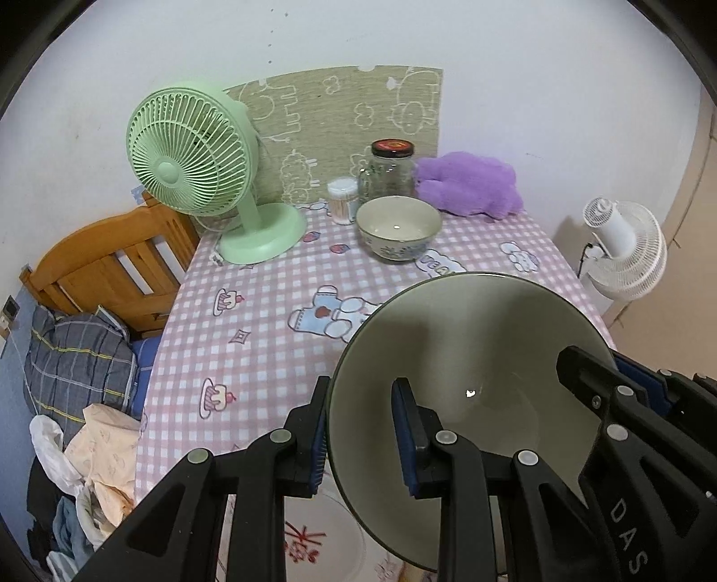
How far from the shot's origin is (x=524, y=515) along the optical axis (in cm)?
4.4

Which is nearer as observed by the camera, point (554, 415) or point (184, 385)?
point (554, 415)

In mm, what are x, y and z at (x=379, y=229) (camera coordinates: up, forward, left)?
(130, 413, -28)

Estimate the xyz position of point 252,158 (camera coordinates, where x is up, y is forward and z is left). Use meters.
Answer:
(0.187, 0.276, 0.132)

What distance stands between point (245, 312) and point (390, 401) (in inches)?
12.41

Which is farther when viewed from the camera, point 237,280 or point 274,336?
point 237,280

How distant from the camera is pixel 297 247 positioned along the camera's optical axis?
453 mm

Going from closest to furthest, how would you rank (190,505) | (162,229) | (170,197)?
(190,505), (170,197), (162,229)

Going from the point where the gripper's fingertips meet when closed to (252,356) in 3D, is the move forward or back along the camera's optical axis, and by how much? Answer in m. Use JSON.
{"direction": "forward", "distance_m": 0.199}

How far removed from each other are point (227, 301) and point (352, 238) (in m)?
0.230

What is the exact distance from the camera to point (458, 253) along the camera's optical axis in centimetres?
42.6

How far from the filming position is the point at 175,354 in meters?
0.332

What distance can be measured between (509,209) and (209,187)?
1.711ft

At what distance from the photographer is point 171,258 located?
23.30 inches

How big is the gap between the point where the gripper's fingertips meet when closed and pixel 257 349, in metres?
0.245

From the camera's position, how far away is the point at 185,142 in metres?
0.218

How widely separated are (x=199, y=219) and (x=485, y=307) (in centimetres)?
63.5

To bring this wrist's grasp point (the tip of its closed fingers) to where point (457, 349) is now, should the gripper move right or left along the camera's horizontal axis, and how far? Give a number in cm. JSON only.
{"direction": "right", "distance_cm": 4.7}

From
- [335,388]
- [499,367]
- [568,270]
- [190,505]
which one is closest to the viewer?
[190,505]

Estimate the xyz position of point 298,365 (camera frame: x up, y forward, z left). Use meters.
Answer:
(-0.062, 0.320, 0.076)

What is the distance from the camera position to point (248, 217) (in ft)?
1.433

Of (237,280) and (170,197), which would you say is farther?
(237,280)

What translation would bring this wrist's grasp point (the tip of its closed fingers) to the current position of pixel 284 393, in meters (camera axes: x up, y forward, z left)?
(-0.057, 0.167, 0.088)

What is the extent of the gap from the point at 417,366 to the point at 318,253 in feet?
1.150

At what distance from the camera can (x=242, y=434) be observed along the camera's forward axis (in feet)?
0.877

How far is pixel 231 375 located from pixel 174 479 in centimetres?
28.6

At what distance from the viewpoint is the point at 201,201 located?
0.302m
